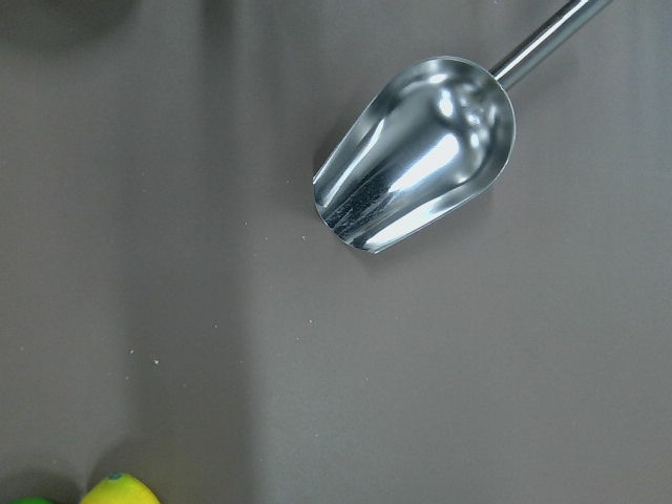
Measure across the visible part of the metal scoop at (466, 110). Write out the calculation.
True size ≈ 8.6 cm
Edge pixels: (419, 63), (510, 154)
Size in the image = sqrt((510 - 419)^2 + (154 - 63)^2) = 129 px
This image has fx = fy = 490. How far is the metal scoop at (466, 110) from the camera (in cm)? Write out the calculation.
Depth = focal length * true size / size in the image = 490 * 8.6 / 129 = 32.7 cm
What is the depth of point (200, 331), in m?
0.362
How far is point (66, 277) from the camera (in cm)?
35.7
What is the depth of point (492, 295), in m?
0.370
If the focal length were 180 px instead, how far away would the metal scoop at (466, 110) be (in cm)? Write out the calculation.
Depth = focal length * true size / size in the image = 180 * 8.6 / 129 = 12.0 cm
